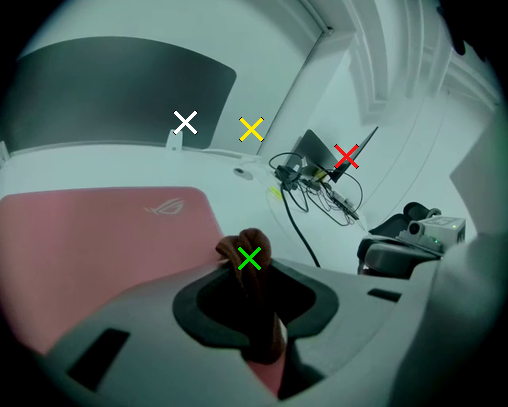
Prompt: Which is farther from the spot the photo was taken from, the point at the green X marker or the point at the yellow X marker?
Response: the point at the yellow X marker

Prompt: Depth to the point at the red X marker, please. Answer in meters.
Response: ~1.165 m

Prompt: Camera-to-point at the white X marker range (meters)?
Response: ~0.249 m

